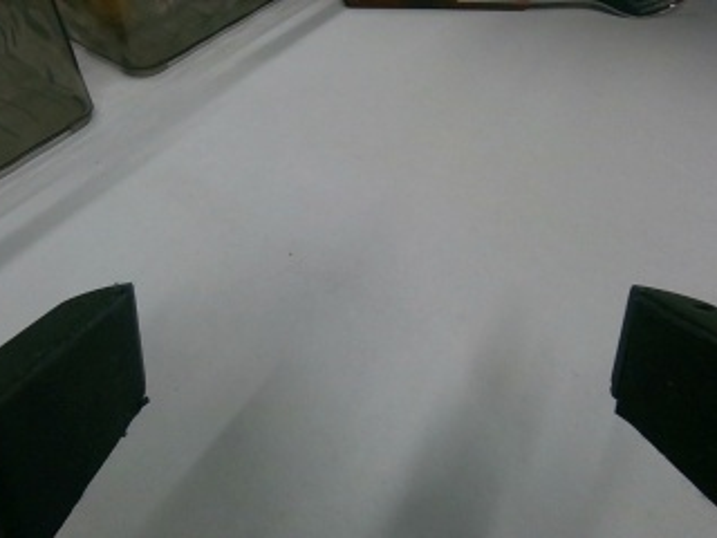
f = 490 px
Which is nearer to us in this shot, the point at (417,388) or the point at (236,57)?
point at (417,388)
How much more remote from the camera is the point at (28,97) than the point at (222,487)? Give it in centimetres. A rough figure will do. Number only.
4
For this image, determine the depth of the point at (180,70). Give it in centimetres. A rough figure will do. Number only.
20
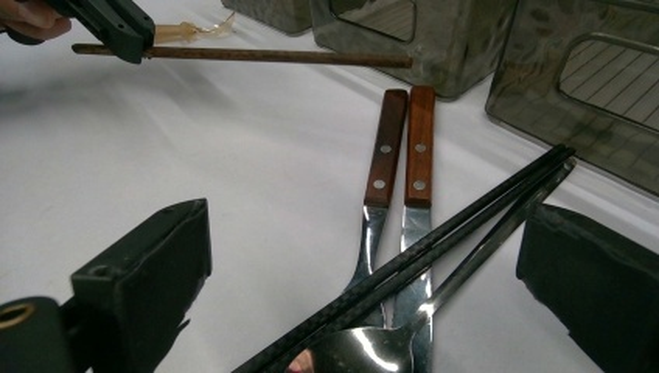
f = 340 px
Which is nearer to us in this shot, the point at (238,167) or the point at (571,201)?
point at (571,201)
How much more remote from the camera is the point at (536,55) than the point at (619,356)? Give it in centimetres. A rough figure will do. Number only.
10
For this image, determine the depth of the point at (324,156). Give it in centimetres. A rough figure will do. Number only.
20
